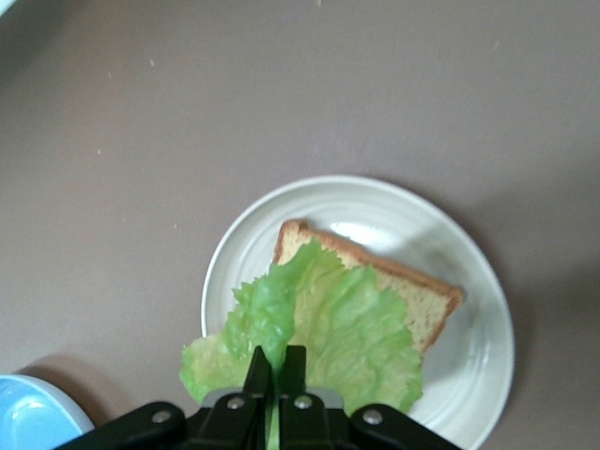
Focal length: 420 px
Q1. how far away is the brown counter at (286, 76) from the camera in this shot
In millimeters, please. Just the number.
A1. 286

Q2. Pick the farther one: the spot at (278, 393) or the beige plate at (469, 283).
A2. beige plate at (469, 283)

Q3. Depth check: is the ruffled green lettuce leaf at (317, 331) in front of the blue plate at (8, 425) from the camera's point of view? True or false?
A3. true

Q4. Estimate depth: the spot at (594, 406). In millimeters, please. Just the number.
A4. 236

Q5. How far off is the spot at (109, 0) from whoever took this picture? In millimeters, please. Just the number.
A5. 338

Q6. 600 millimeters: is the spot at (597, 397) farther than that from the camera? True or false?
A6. false

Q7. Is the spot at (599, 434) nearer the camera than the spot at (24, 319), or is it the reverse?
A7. spot at (599, 434)

